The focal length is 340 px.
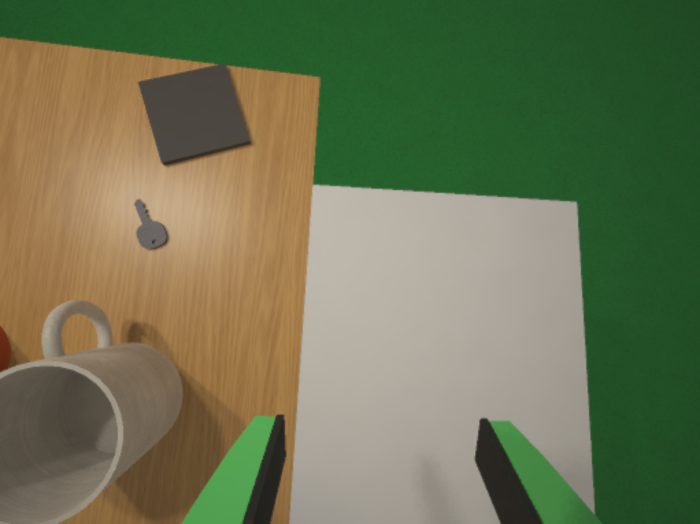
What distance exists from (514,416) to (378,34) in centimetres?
111.1

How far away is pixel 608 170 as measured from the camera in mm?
1086

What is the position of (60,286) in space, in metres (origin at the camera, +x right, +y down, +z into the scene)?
(-0.248, 0.021, 0.296)

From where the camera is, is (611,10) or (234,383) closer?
(234,383)

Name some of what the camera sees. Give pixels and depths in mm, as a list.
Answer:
- mug (78, 419): 282 mm
- tile (193, 114): 321 mm
- key (150, 229): 307 mm

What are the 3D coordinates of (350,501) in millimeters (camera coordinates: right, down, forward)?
(0, 210, 302)

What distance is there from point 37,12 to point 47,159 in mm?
1040

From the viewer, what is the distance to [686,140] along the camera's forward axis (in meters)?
1.133

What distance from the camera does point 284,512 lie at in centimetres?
29.5

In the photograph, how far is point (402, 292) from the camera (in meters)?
0.330

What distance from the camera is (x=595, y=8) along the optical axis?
1.155 m

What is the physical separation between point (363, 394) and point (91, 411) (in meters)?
0.227

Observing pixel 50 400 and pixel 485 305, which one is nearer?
pixel 50 400

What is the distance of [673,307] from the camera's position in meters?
1.054

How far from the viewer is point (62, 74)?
1.043 feet

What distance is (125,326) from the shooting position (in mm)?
298

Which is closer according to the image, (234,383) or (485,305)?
(234,383)

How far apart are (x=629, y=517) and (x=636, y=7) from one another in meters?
1.612
